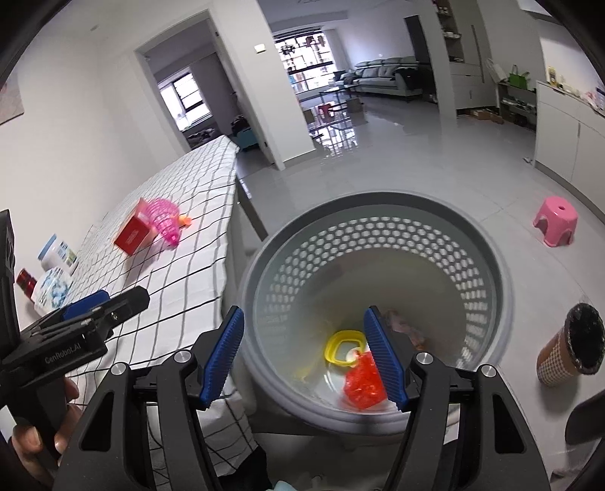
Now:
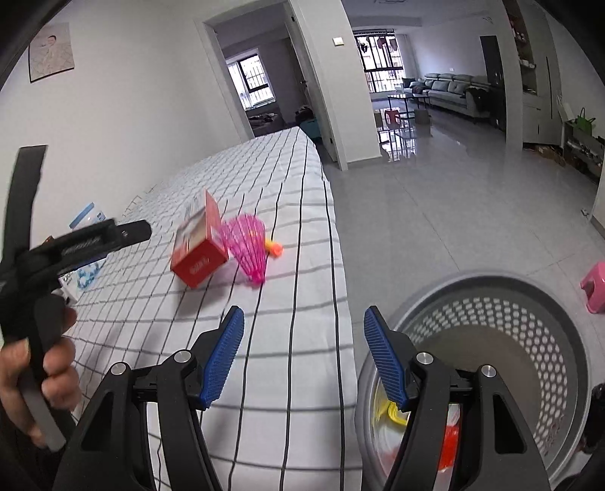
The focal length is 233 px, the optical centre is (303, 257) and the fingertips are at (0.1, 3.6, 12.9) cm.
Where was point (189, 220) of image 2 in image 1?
[127, 216]
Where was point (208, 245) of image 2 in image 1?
[135, 221]
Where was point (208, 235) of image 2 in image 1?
[135, 214]
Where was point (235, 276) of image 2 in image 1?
[161, 247]
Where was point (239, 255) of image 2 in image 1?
[159, 226]
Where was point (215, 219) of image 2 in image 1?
[143, 210]
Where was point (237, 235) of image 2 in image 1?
[155, 212]
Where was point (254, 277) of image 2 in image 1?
[171, 240]
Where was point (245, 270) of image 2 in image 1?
[165, 237]
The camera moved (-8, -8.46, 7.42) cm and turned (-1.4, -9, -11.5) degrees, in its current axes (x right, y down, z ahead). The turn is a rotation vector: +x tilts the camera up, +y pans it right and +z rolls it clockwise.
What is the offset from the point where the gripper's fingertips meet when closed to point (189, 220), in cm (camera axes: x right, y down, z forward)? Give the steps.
Match in image 1: (127, 216)
Lens distortion: too large to triangulate
Depth ~ 27.5 cm
Right of the camera ~ -14.9 cm
Down from the camera ~ -4.9 cm
Offset = (right, down, depth) - fingertips = (-14.9, -4.9, 27.5) - (0.1, 3.6, 12.9) = (-15.0, -8.5, 14.6) cm
Between the fingers? no
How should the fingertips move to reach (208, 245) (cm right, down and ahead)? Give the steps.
Match in image 1: (135, 221)
Lens distortion: too large to triangulate
Depth ~ 20.5 cm
Right of the camera ~ -8.9 cm
Down from the camera ~ -1.1 cm
Offset = (right, down, depth) - fingertips = (-8.9, -1.1, 20.5) - (0.1, 3.6, 12.9) = (-9.0, -4.7, 7.6) cm
Between the fingers? no
